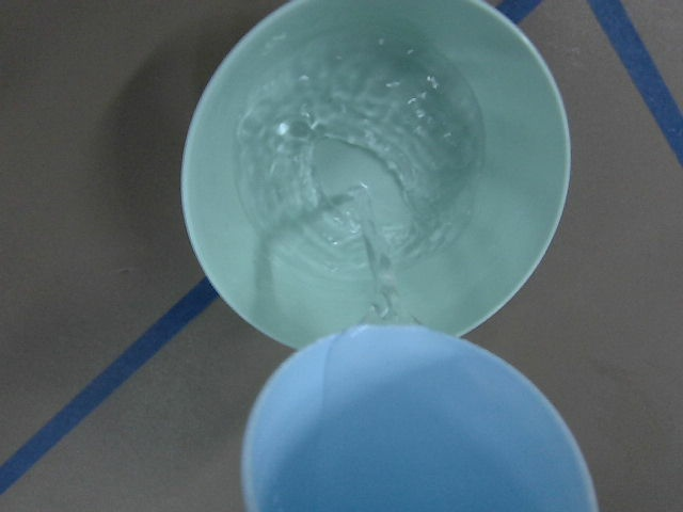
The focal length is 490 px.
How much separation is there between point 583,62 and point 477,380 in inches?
5.03

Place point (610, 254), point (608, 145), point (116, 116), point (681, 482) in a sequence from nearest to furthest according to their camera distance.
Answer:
point (116, 116), point (608, 145), point (610, 254), point (681, 482)

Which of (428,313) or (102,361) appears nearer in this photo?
(428,313)

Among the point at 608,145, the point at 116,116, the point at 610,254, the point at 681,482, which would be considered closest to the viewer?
the point at 116,116

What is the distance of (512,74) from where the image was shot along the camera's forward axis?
0.493 feet

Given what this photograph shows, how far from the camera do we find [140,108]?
6.83 inches

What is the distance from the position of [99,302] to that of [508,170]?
16.7 centimetres

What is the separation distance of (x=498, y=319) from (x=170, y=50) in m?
0.175

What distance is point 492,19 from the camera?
0.134 meters

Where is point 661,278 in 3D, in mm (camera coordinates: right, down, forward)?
(150, 12, 231)

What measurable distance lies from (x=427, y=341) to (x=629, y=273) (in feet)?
0.435

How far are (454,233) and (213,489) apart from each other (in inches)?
6.72

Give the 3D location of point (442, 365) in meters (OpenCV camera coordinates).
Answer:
(0.030, 0.034, 0.149)

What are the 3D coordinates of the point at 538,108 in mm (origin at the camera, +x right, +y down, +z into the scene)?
(61, -45, 152)

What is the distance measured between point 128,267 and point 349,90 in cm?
11.0

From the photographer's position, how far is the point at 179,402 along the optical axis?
0.220 metres

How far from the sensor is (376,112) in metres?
0.177

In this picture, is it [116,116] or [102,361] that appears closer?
[116,116]

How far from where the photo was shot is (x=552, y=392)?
0.249 metres

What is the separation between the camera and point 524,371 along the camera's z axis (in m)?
0.241

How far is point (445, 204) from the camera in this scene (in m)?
0.191

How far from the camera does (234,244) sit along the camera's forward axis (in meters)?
0.171
